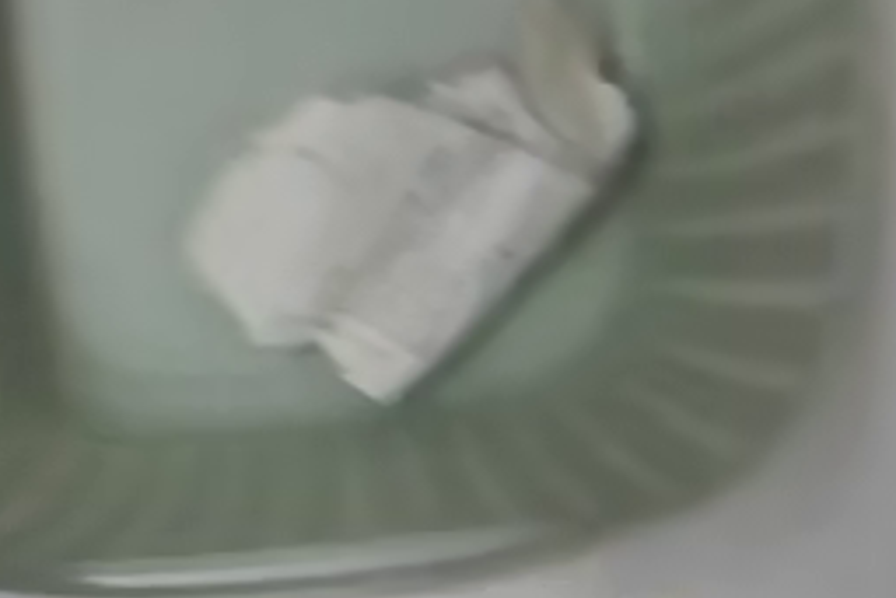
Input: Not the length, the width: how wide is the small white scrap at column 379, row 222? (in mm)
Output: 44 millimeters
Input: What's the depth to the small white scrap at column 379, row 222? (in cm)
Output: 29.1 centimeters
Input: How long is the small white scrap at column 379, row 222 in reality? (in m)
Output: 0.078 meters
